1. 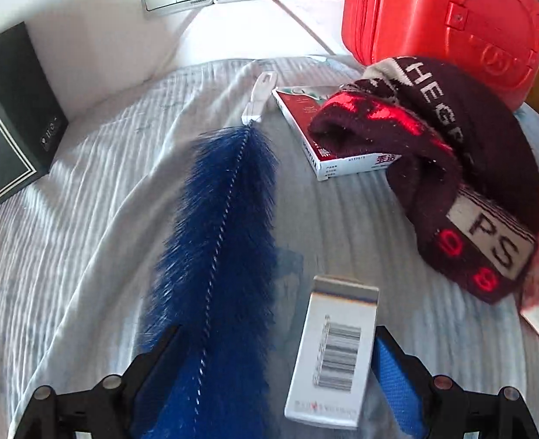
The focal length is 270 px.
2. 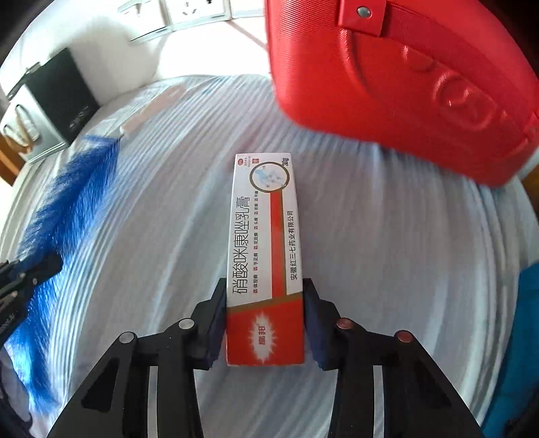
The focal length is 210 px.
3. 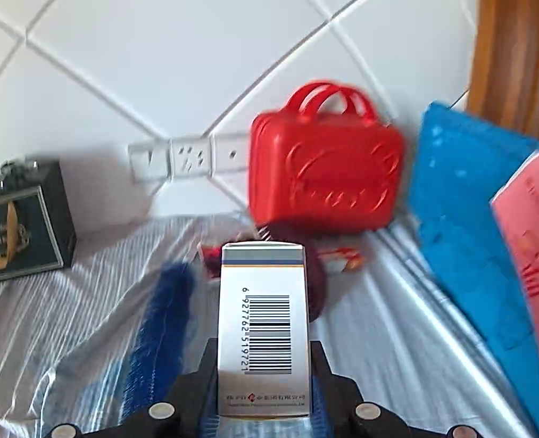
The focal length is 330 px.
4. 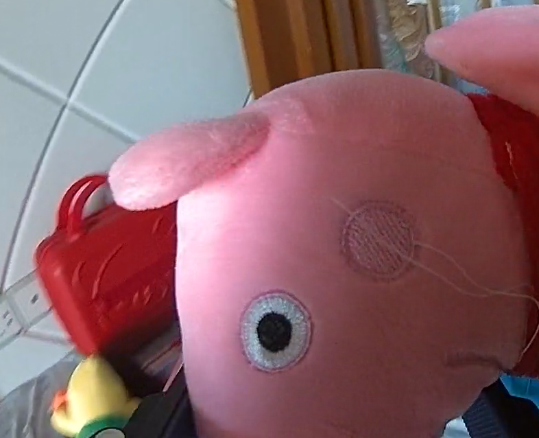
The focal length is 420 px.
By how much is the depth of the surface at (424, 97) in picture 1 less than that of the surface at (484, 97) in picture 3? 53.1 cm
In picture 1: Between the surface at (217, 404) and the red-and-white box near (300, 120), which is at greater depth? the red-and-white box near (300, 120)
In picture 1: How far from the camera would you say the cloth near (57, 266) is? 14.8 cm
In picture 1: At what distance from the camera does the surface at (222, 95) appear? 25.0 cm
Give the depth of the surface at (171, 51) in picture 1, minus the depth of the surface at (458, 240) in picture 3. -14.9 cm
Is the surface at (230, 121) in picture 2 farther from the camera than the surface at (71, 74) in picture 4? nope
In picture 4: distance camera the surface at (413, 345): 7.6 cm
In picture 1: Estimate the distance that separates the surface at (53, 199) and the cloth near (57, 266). 8.0 cm
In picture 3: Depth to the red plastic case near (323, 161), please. 54.9 cm
